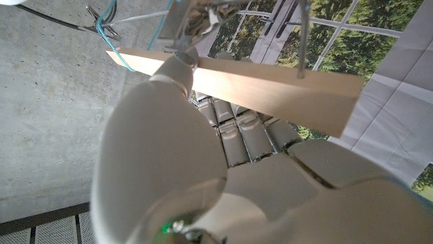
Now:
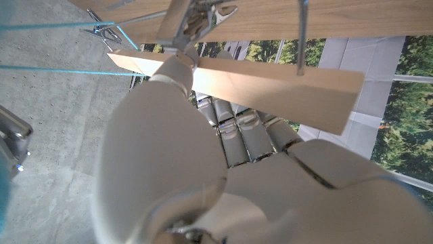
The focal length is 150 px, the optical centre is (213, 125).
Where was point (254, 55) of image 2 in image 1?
[317, 9]
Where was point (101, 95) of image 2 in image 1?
[141, 43]
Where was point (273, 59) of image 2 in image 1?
[341, 16]
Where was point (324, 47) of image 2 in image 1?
out of view
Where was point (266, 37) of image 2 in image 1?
out of view
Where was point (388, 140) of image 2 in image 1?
out of view
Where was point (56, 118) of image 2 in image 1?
[103, 61]
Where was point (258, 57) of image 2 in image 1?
[321, 12]
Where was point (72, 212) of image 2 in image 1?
hidden
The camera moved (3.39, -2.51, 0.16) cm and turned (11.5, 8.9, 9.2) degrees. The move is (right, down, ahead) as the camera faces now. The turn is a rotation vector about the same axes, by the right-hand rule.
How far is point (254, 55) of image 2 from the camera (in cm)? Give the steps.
Same point in image 1: (317, 9)
Lens distortion: small, but non-square pixels can throw off triangulation
Depth by eye ≈ 53.0 cm
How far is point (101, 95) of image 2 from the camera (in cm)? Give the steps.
Same point in image 1: (141, 43)
Lens distortion: small, but non-square pixels can throw off triangulation
Depth by eye ≈ 91.9 cm
